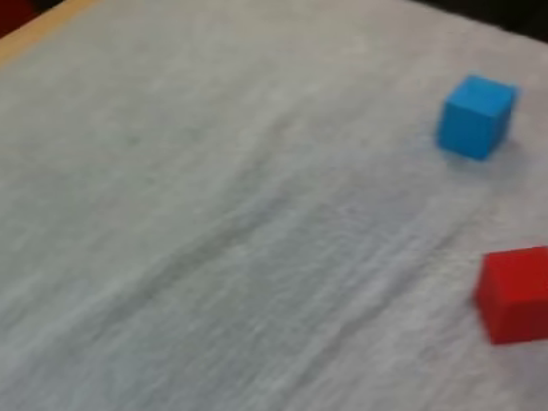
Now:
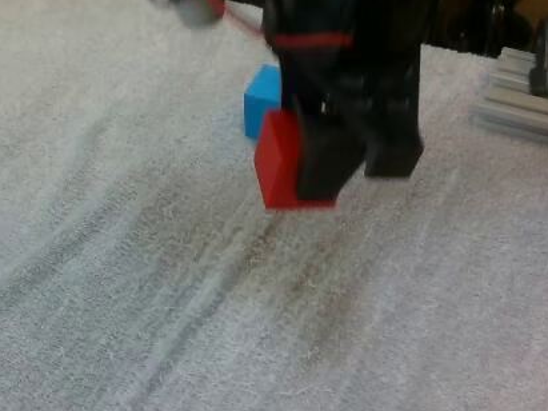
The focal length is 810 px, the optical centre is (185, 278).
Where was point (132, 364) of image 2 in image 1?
[286, 355]
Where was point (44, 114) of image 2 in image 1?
[232, 102]
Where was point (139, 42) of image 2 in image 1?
[336, 41]
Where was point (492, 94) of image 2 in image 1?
out of view
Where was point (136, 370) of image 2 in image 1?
[289, 361]
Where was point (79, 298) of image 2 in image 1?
[241, 283]
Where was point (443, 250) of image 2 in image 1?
out of view
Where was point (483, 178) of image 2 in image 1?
out of view
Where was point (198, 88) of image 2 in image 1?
[390, 92]
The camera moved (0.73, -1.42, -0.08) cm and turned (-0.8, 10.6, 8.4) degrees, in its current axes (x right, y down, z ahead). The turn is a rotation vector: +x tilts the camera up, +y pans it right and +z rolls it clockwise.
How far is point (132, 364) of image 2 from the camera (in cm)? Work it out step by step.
In image 1: (286, 355)
Lens distortion: small
Without the rotation = (286, 355) rotated by (0.8, -10.6, -8.4) degrees = (145, 339)
Parallax in y = 339 - 364 = -25 px
Pixels from centre = 339 - 278 = 61 px
Depth = (focal length * move down - pixels from centre * move ahead) / parallax = (810 * (-1.42) - 61 * (-0.08)) / (-25) = (-1150.2 - (-4.88)) / (-25) = -1145.32 / (-25) = 45.8 cm
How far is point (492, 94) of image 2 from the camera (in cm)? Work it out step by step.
In image 1: out of view, so can't triangulate
Depth: about 58.6 cm
